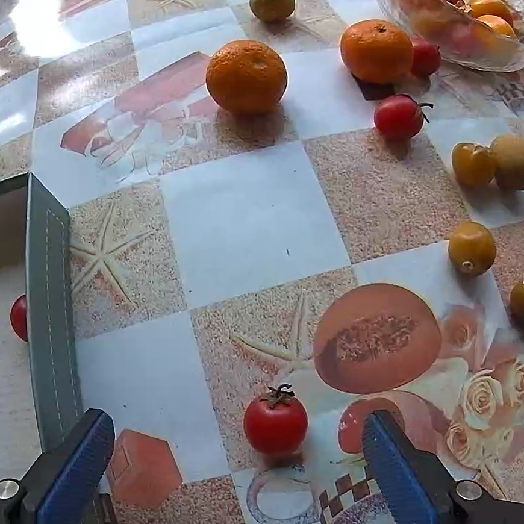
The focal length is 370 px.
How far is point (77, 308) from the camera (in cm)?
14.4
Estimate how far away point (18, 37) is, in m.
0.194
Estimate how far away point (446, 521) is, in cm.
6.2
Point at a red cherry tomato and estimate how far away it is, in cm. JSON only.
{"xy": [275, 419], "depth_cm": 11.3}
